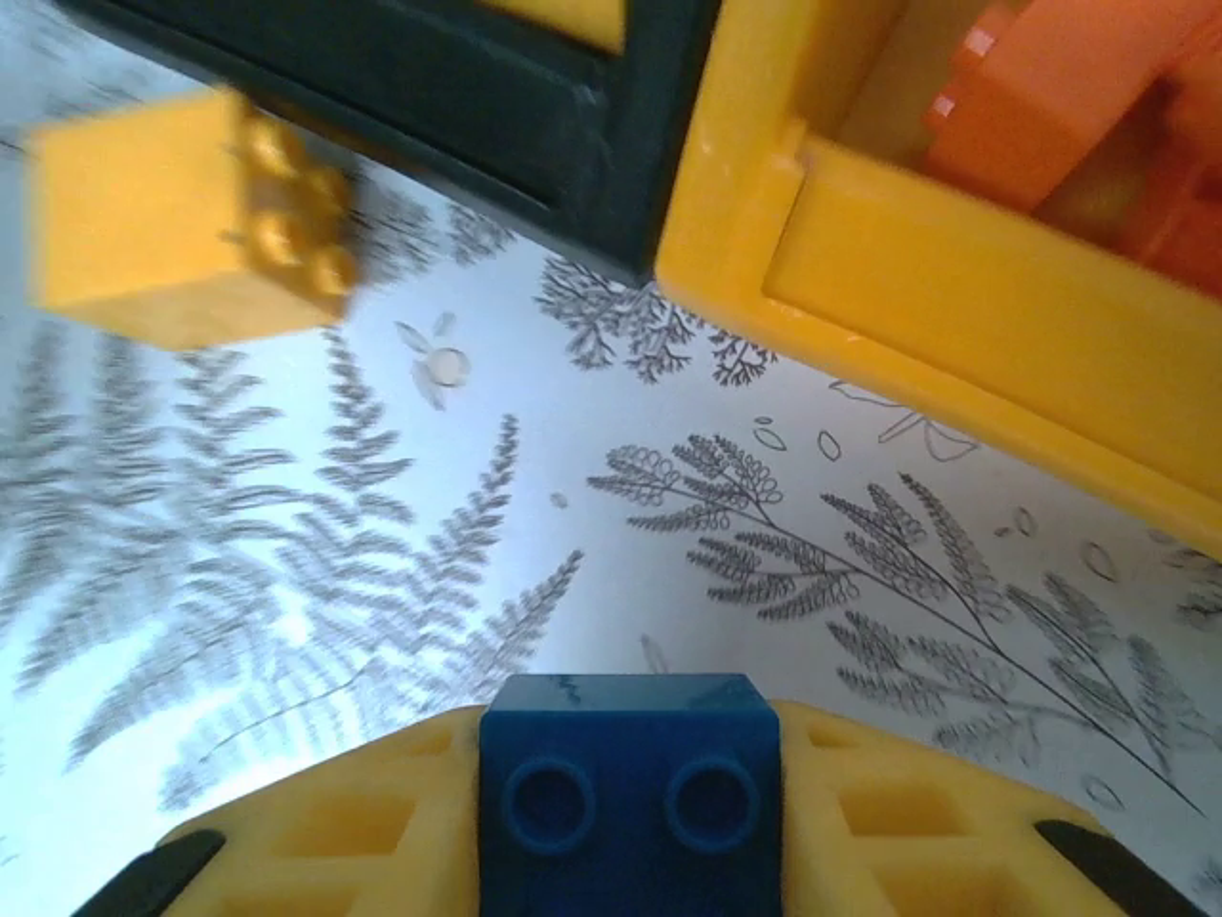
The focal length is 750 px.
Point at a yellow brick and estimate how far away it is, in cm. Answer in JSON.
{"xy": [184, 214], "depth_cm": 11.9}
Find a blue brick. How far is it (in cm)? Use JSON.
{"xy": [631, 788], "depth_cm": 7.8}
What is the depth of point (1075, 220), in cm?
12.3
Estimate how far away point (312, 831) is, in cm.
7.0
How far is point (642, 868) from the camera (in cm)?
7.7
